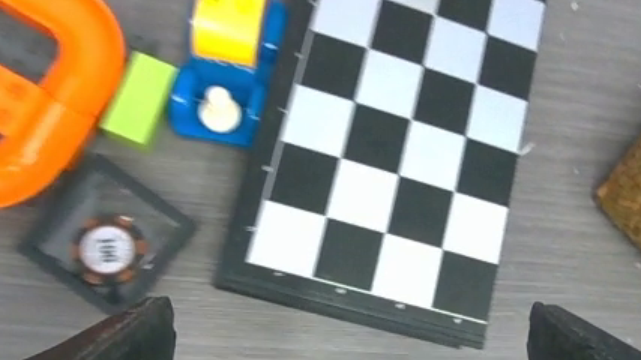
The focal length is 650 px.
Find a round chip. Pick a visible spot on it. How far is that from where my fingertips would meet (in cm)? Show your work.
Where the fingertips would meet: at (346, 313), depth ≈ 14.9 cm
Round chip: at (110, 245), depth ≈ 37.0 cm
Forward = object depth - fingertip depth = 37.0 - 14.9 = 22.1 cm
Right of the fingertips ≈ -14.0 cm
Down from the fingertips ≈ -1.1 cm
Straight-line distance = √(forward² + right² + down²) = √(22.1² + (-14.0)² + (-1.1)²) = 26.2 cm
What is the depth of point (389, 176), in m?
0.384
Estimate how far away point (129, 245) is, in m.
0.372
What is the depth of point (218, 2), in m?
0.342
